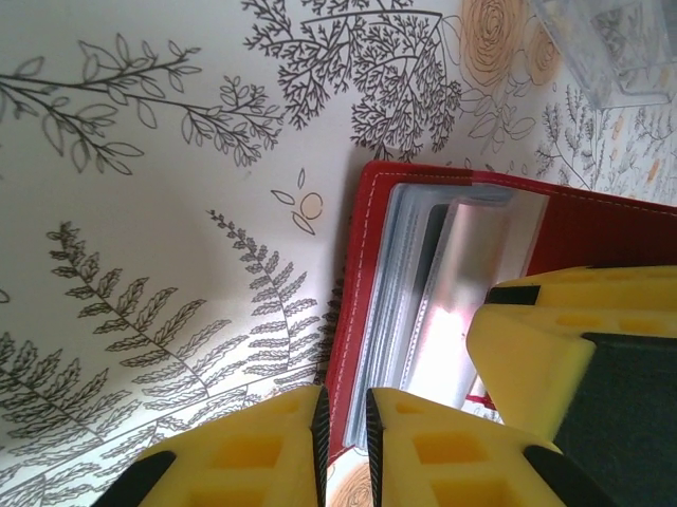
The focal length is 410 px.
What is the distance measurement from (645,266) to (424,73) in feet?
0.31

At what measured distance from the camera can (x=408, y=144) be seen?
127 millimetres

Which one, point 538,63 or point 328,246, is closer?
point 328,246

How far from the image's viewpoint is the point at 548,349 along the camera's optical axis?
0.10 m

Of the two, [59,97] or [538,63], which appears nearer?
[59,97]

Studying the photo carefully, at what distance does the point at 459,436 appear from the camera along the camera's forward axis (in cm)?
6.9

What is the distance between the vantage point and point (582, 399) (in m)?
0.09

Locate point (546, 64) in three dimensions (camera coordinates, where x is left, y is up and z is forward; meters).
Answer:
(-0.084, 0.078, 0.167)

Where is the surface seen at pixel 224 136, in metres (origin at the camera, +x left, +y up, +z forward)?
(0.025, 0.025, 0.088)

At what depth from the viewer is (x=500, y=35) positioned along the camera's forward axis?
140 millimetres

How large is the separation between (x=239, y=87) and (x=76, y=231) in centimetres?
4.3

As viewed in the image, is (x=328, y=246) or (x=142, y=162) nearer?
(x=142, y=162)

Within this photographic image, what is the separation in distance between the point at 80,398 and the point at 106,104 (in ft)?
0.20

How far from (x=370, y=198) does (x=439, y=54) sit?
49 millimetres

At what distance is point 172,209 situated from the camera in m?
0.09

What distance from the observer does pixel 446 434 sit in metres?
0.07

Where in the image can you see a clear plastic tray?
[615, 43]

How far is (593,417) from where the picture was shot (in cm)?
8.9
